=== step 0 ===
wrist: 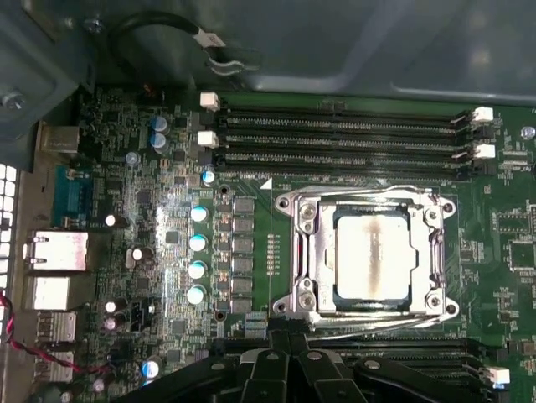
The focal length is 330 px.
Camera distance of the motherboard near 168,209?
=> 180 mm.
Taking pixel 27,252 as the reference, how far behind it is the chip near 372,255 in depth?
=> About 34 mm further away.
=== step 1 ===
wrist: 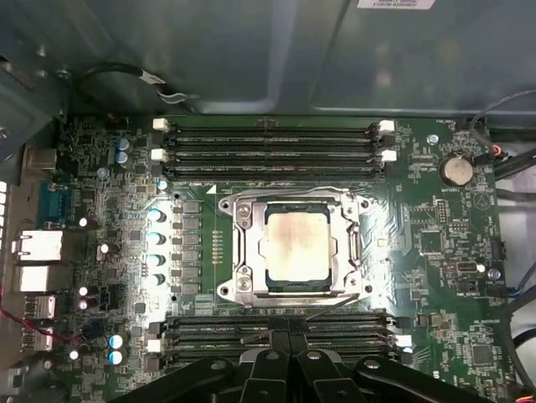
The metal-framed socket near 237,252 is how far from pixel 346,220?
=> 75 mm
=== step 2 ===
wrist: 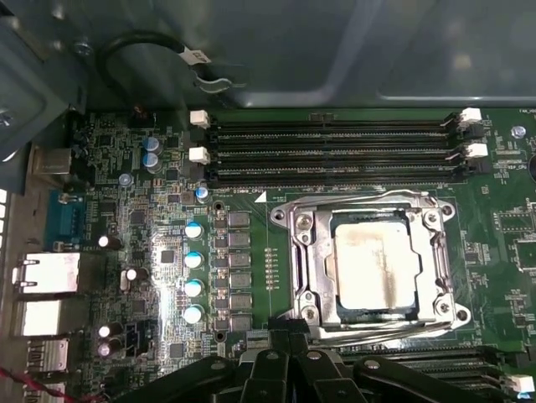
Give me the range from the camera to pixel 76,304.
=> 153 mm.
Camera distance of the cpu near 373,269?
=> That's 171 mm.
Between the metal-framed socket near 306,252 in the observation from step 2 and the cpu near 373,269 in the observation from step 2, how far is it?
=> That's roughly 36 mm.
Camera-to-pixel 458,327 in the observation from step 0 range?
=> That's 185 mm.
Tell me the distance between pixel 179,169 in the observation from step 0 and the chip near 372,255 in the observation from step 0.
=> Approximately 115 mm.
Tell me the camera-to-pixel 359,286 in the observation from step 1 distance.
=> Close to 218 mm.
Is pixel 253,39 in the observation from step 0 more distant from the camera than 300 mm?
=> No.
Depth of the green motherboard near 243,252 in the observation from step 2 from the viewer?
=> It's about 172 mm away.
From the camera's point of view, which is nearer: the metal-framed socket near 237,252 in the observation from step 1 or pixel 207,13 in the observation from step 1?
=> It looks like pixel 207,13 in the observation from step 1 is nearer.
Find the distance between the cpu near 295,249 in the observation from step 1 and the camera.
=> Depth: 215 mm.
